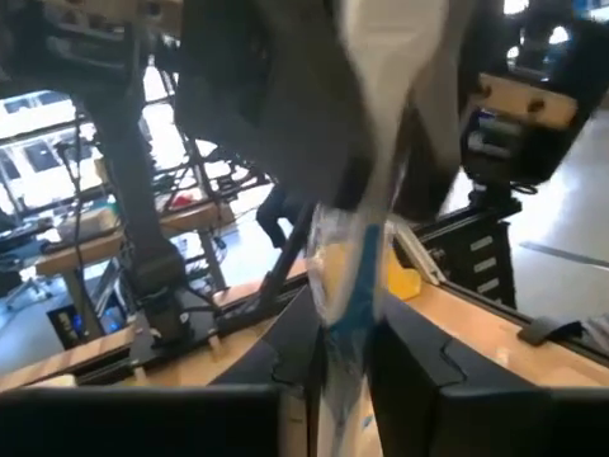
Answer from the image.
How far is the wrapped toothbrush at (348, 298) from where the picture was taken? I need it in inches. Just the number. 3.2
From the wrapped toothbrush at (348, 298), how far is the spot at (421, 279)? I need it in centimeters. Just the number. 54.5
